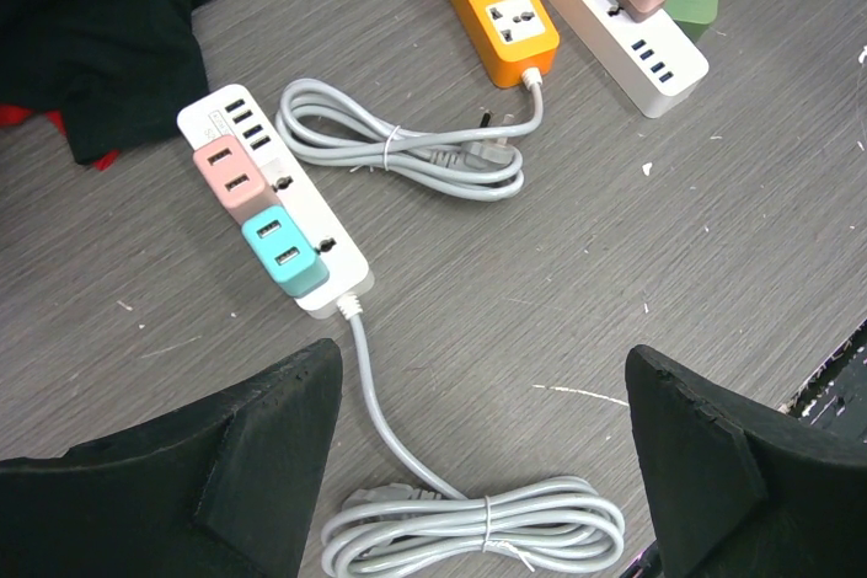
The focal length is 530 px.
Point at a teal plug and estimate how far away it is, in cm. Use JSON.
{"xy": [293, 263], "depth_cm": 27.7}
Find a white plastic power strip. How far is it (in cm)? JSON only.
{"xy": [205, 122], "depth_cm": 33.4}
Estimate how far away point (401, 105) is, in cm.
38.5
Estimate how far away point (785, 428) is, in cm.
8.3
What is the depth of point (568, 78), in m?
0.405
